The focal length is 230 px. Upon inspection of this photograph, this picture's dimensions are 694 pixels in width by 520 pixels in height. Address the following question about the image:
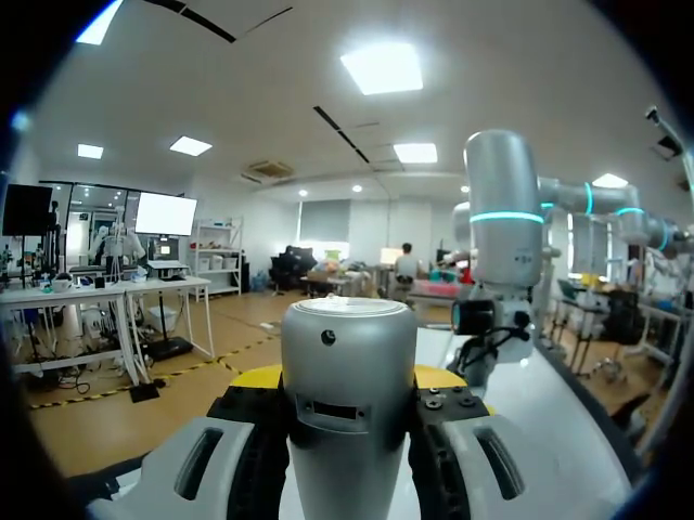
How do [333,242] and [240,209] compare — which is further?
[333,242]

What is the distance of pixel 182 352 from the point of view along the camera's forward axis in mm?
1648

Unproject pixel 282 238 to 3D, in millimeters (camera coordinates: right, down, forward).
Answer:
(-1901, -795, 6030)

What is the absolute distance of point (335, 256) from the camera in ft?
8.690

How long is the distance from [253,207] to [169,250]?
149.93 inches

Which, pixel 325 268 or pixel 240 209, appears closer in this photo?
pixel 325 268

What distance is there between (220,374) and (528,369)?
1.993 meters

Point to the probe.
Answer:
(349, 411)

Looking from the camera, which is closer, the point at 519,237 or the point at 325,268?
the point at 519,237

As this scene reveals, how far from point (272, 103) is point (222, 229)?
3.256m

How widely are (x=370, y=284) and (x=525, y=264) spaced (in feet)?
11.966

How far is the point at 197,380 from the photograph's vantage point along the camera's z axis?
52.72 inches

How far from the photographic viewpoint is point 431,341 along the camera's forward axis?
0.654 meters

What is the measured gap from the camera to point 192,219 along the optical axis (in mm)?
1772

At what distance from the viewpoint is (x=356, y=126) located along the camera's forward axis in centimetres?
250.2

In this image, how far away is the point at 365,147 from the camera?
10.194 feet

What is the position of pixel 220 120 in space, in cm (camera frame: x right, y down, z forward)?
(-165.3, -185.2, 209.3)

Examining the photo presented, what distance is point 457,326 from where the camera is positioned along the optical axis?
0.245 m
